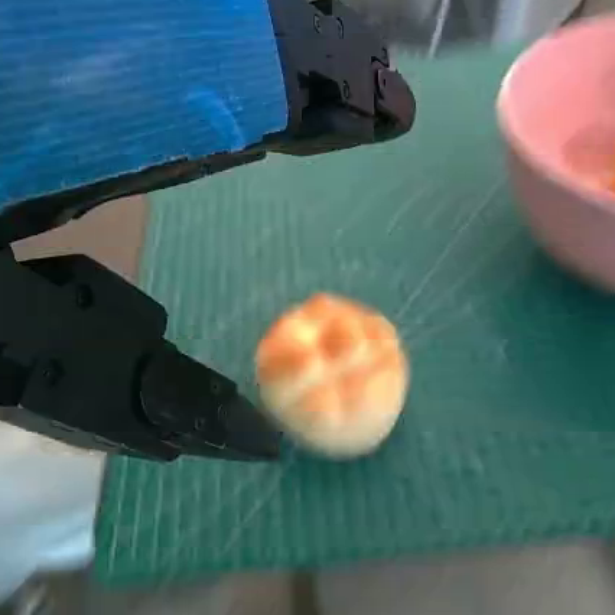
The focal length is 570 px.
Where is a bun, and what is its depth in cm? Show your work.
Location: (332, 374)
Endpoints: (260, 339), (402, 410)
Span in pixels = √((402 − 260)² + (410 − 339)²) = 159 px
Actual span ≈ 7.3 cm
Distance = focal length × actual span ÷ span in pixels = 570 × 7.3 ÷ 159 = 26.2 cm
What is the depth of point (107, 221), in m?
0.409
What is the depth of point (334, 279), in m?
0.356
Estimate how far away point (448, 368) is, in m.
0.308
